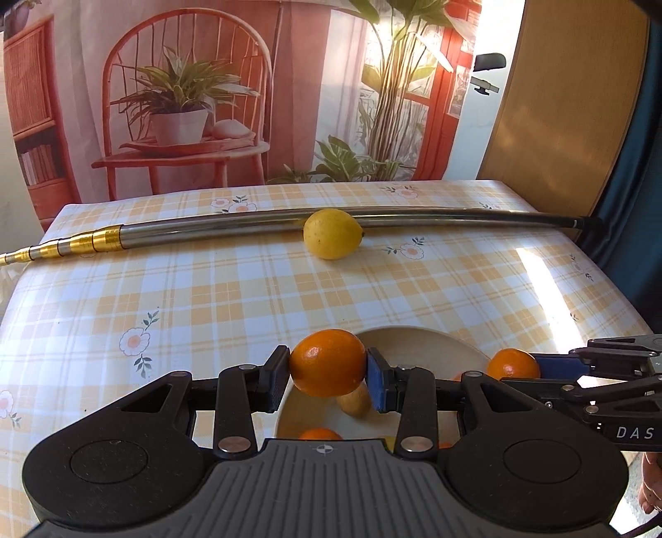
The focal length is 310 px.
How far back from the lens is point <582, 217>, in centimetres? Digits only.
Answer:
51.1
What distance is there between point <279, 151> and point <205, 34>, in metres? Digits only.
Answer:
0.350
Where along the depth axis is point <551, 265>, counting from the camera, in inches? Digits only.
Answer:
15.4
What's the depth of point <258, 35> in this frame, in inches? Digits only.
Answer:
19.4
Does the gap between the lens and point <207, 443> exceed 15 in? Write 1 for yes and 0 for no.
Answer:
0
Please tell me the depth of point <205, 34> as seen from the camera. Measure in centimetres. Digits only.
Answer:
46.0
